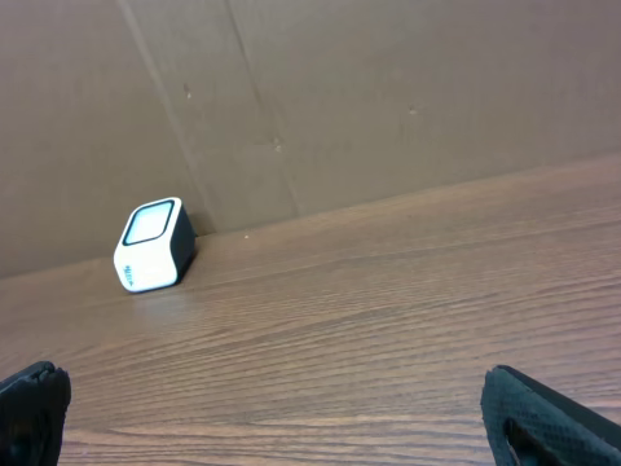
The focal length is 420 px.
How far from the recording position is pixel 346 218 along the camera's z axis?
0.60m

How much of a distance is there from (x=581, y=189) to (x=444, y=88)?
19.8cm

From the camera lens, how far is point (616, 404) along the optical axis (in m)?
0.26

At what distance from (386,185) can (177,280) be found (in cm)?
32.4

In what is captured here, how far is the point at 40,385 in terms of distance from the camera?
8.1cm

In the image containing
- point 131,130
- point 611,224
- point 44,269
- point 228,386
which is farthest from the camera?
point 44,269

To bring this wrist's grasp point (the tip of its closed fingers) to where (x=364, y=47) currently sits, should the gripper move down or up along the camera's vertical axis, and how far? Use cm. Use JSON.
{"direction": "up", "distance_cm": 26.9}

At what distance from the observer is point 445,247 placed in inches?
18.22

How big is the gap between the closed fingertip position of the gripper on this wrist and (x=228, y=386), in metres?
0.30

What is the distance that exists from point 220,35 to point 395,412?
1.620 feet

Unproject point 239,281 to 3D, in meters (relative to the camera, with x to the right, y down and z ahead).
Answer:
(-0.090, 0.061, 0.526)

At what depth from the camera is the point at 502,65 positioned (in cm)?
52.1

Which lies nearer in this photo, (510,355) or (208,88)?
(510,355)

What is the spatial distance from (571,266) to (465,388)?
167 millimetres

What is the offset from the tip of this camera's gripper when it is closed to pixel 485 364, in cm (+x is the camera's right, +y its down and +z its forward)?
(13.4, 6.2, 22.0)

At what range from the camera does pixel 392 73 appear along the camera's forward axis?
1.780 ft

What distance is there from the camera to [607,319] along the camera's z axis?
32.1 centimetres

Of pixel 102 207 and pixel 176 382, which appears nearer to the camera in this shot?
pixel 176 382

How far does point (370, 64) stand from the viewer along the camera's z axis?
541mm

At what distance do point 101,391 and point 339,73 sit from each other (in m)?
0.47

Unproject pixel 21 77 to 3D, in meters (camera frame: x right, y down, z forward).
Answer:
(-0.453, -0.244, 0.623)

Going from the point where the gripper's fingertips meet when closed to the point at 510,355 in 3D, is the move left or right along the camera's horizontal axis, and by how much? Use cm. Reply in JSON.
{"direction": "right", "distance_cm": 15.2}

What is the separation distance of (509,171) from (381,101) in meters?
0.20

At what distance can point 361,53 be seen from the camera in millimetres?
536

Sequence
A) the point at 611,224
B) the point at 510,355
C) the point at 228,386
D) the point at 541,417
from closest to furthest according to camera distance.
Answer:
the point at 541,417, the point at 510,355, the point at 228,386, the point at 611,224

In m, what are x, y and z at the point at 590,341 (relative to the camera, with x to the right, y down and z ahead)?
(0.198, 0.077, 0.309)
